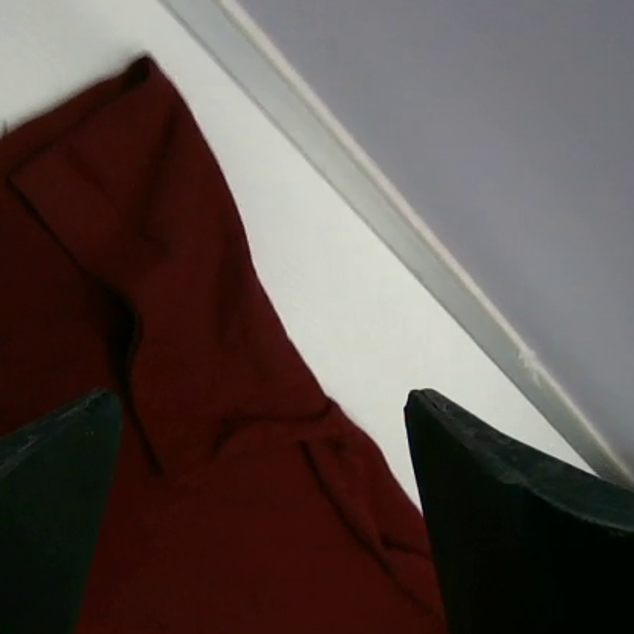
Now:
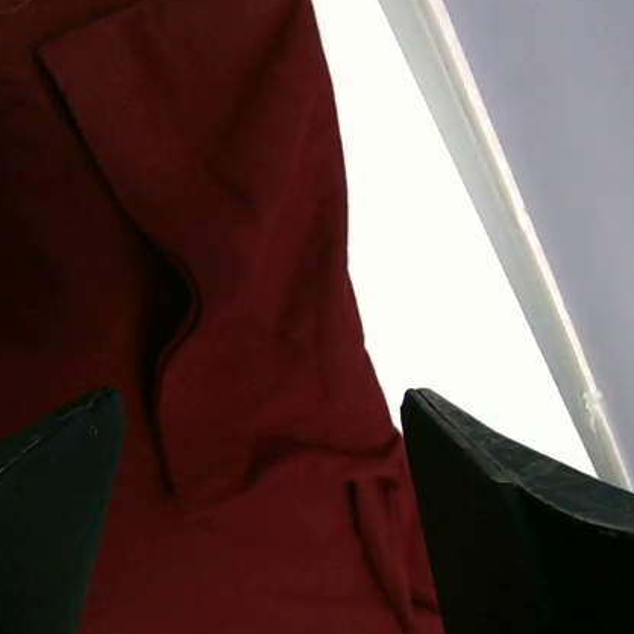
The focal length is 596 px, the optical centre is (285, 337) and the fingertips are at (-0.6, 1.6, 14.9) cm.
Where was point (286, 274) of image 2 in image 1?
[209, 292]
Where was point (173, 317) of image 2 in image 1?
[131, 335]
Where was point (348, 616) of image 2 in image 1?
[328, 558]
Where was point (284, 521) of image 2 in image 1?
[254, 481]
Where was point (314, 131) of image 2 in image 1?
[209, 193]
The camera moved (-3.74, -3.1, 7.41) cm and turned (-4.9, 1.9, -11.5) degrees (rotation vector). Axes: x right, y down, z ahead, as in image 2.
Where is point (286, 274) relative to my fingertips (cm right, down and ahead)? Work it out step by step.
In image 1: (209, 292)
Lens distortion: small
Corrected for the turn = (209, 292) rotated by (4.9, -1.9, 11.5) degrees = (204, 224)
Shift in x = 204 - 286 = -82 px
Pixels from centre = 204 - 285 = -81 px
Depth = (focal length * move right - pixels from centre * move ahead) / shift = (596 * (-3.74) - (-81) * 7.41) / (-82) = (-2229.04 - (-600.21)) / (-82) = -1628.83 / (-82) = 19.9 cm
Right of the camera = (x - centre x) * depth / focal length = (286 - 285) * 19.9 / 596 = 0.0 cm
Down from the camera = (y - centre y) * depth / focal length = (274 - 337) * 19.9 / 596 = -2.1 cm
From the fingertips = (right, down, depth) - fingertips = (0.0, -2.1, 19.9) - (-0.6, 1.6, 14.9) = (0.6, -3.7, 5.0) cm
Would closing now pinch that exact spot? no
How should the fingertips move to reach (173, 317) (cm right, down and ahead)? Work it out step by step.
In image 1: (131, 335)
Lens distortion: small
Corrected for the turn = (131, 335) rotated by (4.9, -1.9, 11.5) degrees = (118, 251)
Shift in y = 251 - 317 = -66 px
Pixels from centre = 251 - 337 = -86 px
Depth = (focal length * move down - pixels from centre * move ahead) / shift = (596 * (-3.1) - (-86) * 7.41) / (-66) = (-1847.6 - (-637.26)) / (-66) = -1210.34 / (-66) = 18.3 cm
Right of the camera = (x - centre x) * depth / focal length = (173 - 285) * 18.3 / 596 = -3.4 cm
Down from the camera = (y - centre y) * depth / focal length = (317 - 337) * 18.3 / 596 = -0.6 cm
From the fingertips = (right, down, depth) - fingertips = (-3.4, -0.6, 18.3) - (-0.6, 1.6, 14.9) = (-2.8, -2.2, 3.4) cm
Would closing now pinch that exact spot? no
